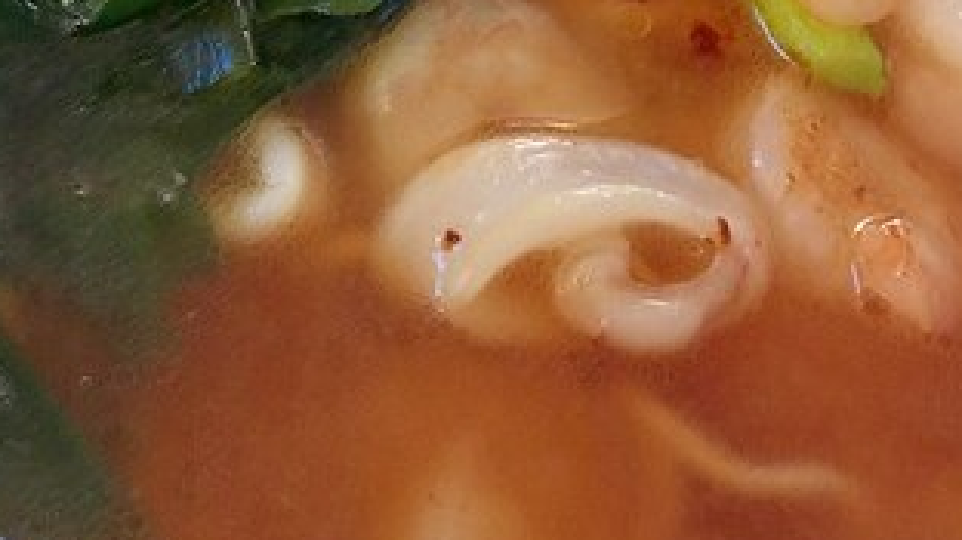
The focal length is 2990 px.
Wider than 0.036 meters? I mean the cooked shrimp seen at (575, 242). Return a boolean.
false
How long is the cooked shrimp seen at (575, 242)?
The span of the cooked shrimp seen at (575, 242) along its longest direction is 0.039 meters.
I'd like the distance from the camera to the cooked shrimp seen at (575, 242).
The distance from the camera to the cooked shrimp seen at (575, 242) comes out to 0.307 meters.
